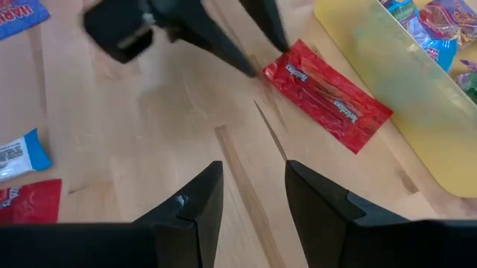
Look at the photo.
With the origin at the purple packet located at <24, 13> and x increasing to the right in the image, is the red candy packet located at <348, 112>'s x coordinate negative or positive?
positive
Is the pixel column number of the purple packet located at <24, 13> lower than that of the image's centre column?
yes
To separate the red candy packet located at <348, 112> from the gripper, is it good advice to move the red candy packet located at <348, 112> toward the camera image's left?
no
